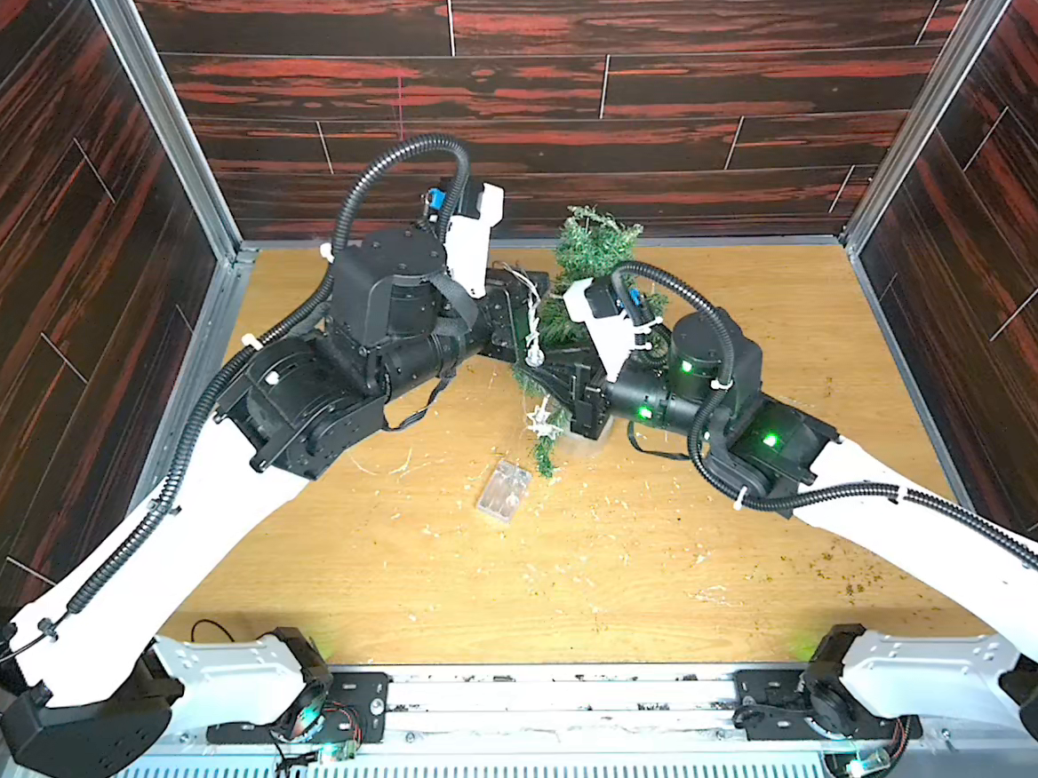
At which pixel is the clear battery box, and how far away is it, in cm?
(505, 489), 91.2 cm
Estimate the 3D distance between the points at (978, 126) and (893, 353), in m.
0.387
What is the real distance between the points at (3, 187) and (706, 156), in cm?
97.3
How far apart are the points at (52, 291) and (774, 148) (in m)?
1.068
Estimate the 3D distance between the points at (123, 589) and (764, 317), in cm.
100.4
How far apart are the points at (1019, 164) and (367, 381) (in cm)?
89.7
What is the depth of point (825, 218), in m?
1.219
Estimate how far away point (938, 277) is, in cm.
101.4
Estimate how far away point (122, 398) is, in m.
0.935
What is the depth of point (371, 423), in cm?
43.2
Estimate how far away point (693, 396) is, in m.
0.537
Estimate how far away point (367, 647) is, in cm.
79.9
